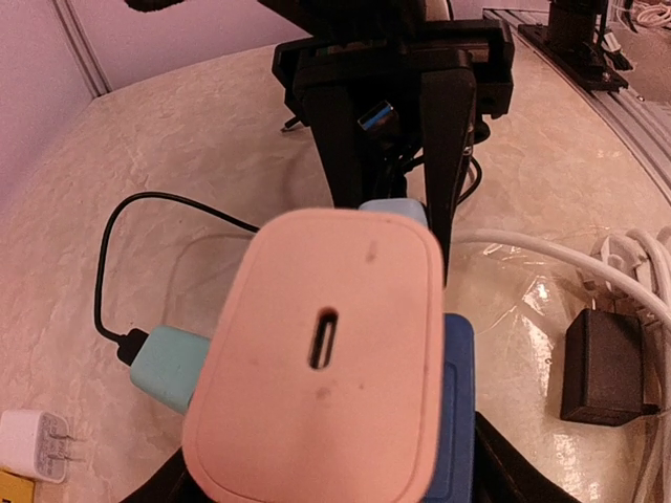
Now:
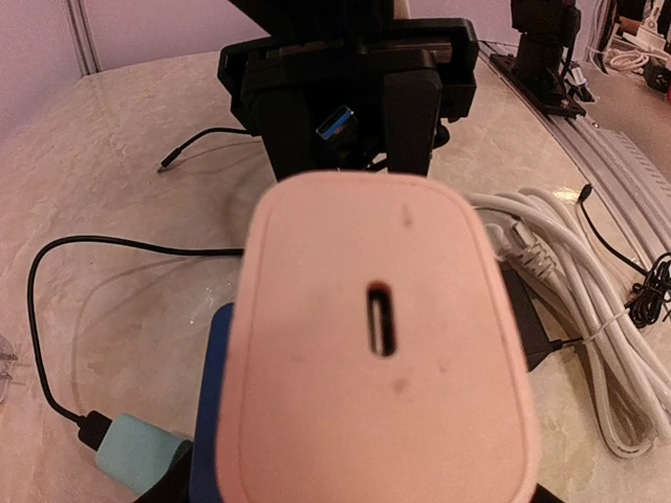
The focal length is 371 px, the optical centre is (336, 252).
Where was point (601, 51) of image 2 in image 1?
[628, 9]
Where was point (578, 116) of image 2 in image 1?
[621, 89]
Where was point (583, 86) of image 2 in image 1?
[618, 52]
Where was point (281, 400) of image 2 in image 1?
moved
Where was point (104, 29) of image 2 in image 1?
[107, 48]
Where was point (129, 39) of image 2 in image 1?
[135, 53]
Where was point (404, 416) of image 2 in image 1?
moved
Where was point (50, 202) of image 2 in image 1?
[78, 251]
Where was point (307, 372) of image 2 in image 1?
moved
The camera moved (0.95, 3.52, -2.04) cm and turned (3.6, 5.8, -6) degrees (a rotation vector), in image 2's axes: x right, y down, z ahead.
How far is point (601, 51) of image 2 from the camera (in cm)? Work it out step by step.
Match in image 1: (628, 9)
Lens distortion: too large to triangulate
Depth ~ 53.3 cm
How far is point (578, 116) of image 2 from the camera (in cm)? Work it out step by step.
Match in image 1: (621, 89)
Lens distortion: too large to triangulate
Depth ~ 36.5 cm
